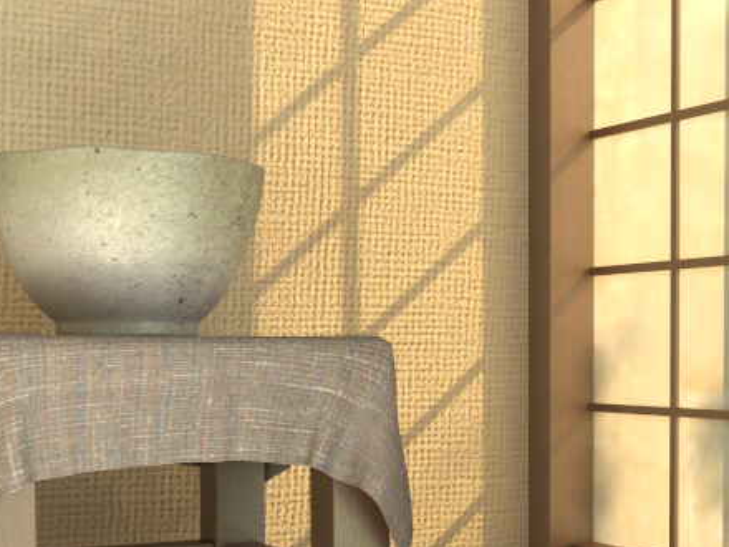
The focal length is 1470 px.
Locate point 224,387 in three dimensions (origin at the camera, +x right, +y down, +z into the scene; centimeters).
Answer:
(-16, 14, 176)

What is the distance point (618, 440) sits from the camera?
260 cm

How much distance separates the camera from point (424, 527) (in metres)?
2.61

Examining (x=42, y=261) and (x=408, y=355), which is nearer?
(x=42, y=261)

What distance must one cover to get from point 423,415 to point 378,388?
2.57 feet

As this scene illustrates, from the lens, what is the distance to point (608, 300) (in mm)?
2643

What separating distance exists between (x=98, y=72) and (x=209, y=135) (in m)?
0.20

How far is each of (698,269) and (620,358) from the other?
270 millimetres

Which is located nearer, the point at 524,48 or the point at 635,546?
the point at 635,546

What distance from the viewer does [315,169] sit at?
8.38 ft

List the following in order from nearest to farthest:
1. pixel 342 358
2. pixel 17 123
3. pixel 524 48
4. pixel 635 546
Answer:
1. pixel 342 358
2. pixel 17 123
3. pixel 635 546
4. pixel 524 48

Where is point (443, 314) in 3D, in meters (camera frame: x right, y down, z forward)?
(0.14, 0.07, 2.64)

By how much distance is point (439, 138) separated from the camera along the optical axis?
2656 millimetres

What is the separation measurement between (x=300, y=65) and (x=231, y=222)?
0.70 m

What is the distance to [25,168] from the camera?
185 centimetres

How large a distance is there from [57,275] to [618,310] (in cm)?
112

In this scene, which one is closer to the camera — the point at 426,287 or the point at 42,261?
the point at 42,261

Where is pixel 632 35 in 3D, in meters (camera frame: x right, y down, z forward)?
(0.47, -0.42, 2.60)

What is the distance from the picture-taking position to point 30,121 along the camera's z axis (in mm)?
2357

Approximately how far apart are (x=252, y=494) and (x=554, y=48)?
999 millimetres

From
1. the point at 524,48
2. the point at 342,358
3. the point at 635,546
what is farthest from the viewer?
the point at 524,48

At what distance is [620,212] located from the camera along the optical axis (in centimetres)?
262

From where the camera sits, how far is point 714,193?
7.79ft
